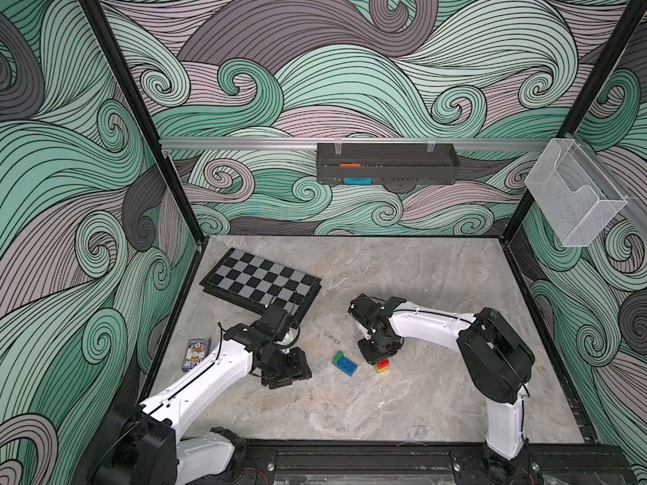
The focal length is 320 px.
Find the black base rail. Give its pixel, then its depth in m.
(276, 465), 0.756 m
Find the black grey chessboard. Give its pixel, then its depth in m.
(267, 288), 1.035 m
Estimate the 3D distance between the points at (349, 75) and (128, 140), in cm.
61.4
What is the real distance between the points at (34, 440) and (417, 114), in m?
1.132
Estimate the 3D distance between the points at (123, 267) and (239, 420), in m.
0.496
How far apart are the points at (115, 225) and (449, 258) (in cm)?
103.6
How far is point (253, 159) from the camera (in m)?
1.036
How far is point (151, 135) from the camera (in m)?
0.933
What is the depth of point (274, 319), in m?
0.676
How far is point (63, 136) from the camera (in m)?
0.663
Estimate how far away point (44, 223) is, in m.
0.618
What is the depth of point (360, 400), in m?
0.854
